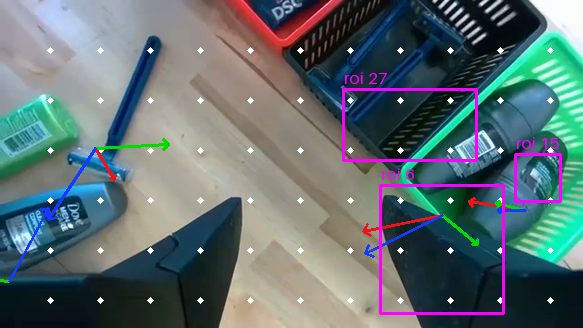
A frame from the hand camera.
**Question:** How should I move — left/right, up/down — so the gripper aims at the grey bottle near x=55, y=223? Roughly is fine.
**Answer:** Slide 167 millimeters left and 51 millimeters down.

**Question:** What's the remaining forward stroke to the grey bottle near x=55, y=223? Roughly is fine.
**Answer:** 72 millimeters from the fingertips.

